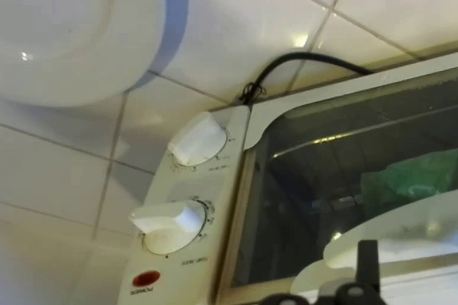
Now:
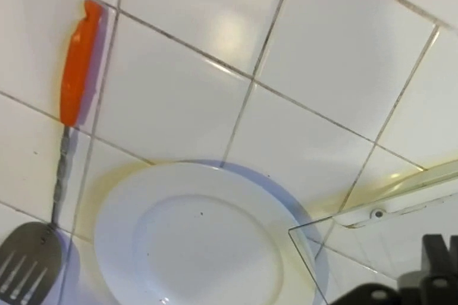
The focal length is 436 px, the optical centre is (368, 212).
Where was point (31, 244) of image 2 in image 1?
out of view
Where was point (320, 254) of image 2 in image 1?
out of view
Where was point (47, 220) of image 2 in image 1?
out of view
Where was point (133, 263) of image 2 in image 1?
out of view
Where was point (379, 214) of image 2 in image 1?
out of view
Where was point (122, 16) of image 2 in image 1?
out of view
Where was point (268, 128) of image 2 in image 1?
out of view
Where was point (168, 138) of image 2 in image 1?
out of view
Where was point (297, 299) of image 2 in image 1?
[141, 14]
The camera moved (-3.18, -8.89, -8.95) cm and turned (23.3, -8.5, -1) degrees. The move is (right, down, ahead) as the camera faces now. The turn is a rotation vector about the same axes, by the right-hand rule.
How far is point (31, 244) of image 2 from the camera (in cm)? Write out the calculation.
Same point in image 1: out of view, so can't triangulate
Estimated depth ≈ 43.1 cm
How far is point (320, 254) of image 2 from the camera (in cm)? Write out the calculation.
Same point in image 1: out of view, so can't triangulate
Estimated depth ≈ 42.0 cm
